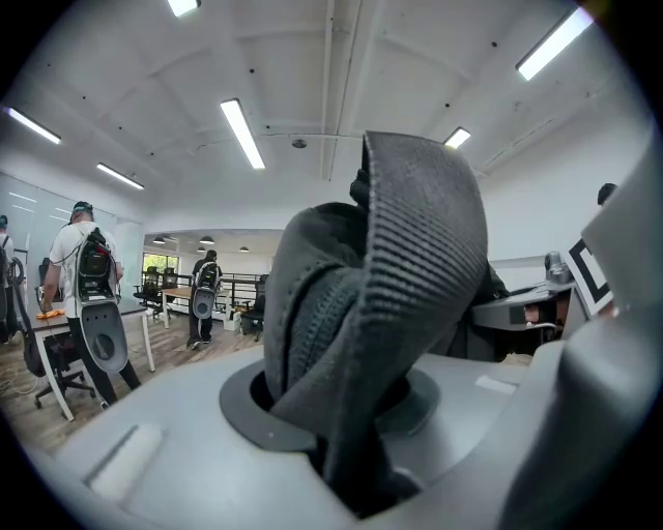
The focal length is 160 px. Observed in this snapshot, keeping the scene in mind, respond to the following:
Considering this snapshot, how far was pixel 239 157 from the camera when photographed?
9.264 feet

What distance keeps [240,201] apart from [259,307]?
98.67 inches

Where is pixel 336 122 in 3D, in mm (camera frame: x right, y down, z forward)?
(99, -2236, 1978)

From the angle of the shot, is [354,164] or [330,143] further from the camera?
[354,164]

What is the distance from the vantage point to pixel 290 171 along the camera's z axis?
338.4 cm

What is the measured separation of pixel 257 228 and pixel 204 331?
2316 mm

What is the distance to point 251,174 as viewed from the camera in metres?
3.319

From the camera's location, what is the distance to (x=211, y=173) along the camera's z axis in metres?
3.208

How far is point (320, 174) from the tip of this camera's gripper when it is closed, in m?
3.952

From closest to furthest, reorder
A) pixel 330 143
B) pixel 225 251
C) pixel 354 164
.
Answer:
pixel 330 143, pixel 354 164, pixel 225 251

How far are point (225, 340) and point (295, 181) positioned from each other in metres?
3.672

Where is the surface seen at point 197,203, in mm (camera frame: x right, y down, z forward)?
(-3400, -1545, 3154)

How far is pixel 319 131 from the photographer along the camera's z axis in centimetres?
225.2

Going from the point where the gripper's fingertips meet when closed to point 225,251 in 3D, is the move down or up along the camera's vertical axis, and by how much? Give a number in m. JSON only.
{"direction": "up", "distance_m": 0.498}

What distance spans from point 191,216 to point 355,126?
423.1 centimetres

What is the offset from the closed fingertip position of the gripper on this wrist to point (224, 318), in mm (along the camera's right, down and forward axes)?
(-2193, 1087, 2670)

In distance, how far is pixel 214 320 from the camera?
10.121ft

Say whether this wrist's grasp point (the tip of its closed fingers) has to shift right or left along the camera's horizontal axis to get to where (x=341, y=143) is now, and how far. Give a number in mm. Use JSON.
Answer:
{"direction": "right", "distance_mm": 200}

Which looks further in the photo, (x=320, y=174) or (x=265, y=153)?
(x=320, y=174)

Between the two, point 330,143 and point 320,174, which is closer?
point 330,143

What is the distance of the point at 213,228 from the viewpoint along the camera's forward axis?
3166mm

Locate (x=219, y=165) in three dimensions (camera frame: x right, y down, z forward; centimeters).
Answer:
(-268.0, -238.7, 294.1)

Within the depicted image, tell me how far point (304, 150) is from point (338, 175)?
1019 millimetres

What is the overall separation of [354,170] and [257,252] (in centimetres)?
398.9

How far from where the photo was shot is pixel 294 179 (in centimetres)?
345.4

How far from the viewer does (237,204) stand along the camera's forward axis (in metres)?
3.269

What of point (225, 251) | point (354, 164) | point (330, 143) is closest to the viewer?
point (330, 143)
